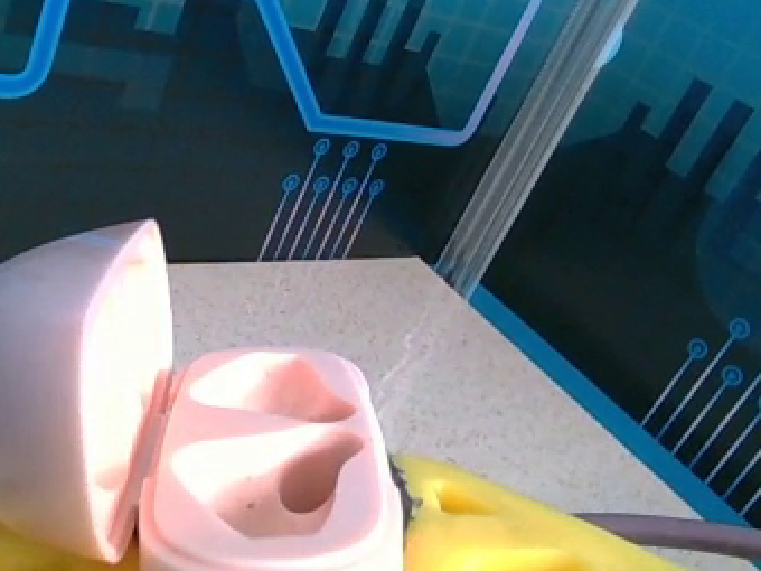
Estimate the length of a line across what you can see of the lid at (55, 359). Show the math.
Physical size ≈ 2.8 cm
Opposite edges: (13, 529), (87, 233)
Apparent size = √((87 - 13)² + (529 - 233)²) = 305 px
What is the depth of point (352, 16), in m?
0.73
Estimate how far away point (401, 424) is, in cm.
68.2
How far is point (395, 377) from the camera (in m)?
0.74
